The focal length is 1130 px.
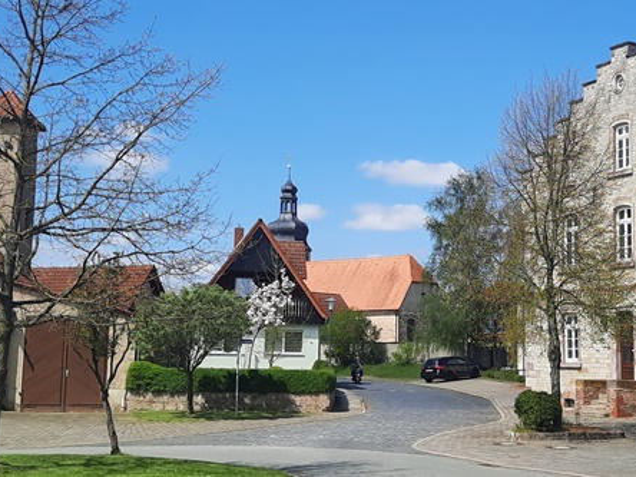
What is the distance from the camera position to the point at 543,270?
998 inches

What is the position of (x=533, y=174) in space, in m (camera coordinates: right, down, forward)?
(4.93, -1.48, 25.59)

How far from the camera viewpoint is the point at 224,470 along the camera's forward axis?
1561 centimetres

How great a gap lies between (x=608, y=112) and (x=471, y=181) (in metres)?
28.7

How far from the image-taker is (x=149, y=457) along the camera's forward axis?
18.5 meters

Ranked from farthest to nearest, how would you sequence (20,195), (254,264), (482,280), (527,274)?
(254,264) → (482,280) → (527,274) → (20,195)

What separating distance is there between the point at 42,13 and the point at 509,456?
431 inches

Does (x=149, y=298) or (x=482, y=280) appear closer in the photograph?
(x=149, y=298)

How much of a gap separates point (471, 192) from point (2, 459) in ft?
146

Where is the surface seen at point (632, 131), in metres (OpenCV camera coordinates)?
(8.59, -2.94, 30.35)

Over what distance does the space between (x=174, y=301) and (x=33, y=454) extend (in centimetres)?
1014

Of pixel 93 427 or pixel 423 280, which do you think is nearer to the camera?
pixel 93 427

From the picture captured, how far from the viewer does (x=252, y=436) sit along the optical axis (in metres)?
25.6

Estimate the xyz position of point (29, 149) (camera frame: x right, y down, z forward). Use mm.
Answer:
(-4063, -1257, 16450)

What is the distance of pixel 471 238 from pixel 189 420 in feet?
30.3

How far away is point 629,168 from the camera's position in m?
30.3

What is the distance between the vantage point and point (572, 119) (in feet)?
84.1

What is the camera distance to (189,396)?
3193 centimetres

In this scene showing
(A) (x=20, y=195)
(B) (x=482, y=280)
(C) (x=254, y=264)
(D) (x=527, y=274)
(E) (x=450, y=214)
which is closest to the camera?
(A) (x=20, y=195)

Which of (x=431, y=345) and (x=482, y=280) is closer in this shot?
(x=482, y=280)

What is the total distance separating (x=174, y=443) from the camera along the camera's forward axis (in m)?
24.1

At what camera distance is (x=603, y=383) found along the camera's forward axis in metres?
29.9

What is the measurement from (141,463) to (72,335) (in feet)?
34.1
